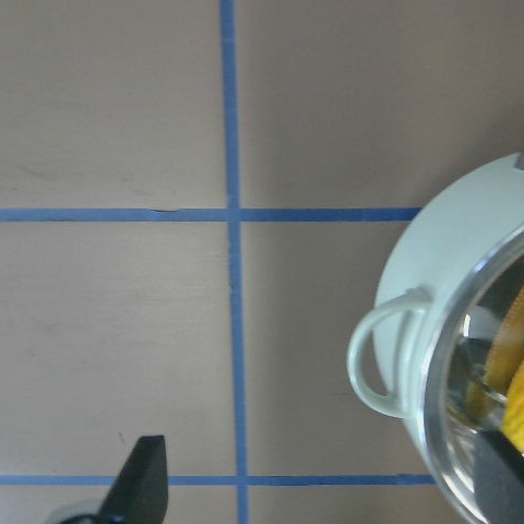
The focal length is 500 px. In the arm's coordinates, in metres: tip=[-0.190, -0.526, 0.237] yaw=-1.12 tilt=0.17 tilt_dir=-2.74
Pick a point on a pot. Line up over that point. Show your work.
Pot: pixel (460, 264)
Going straight down, the gripper lands at: (295, 254)
Gap right in the picture ≈ 0.085 m
Gap up in the picture ≈ 0.024 m
Picture right, in the arm's axes = (cos(yaw), sin(yaw)) = (cos(-1.12), sin(-1.12)) = (0.436, -0.900)
Picture up, in the arm's axes = (-sin(yaw), cos(yaw)) = (0.900, 0.436)
Move = gap right × picture right + gap up × picture up = 0.085 × (0.436, -0.900) + 0.024 × (0.900, 0.436) = (0.059, -0.066) m
New position = tip + move = (-0.190, -0.526) + (0.059, -0.066) = (-0.131, -0.592) m
Distance to move = √(0.059² + (-0.066)²) = 0.089 m
Lined up to begin with (within 0.02 m)? 0.089 ≥ 0.02, so no
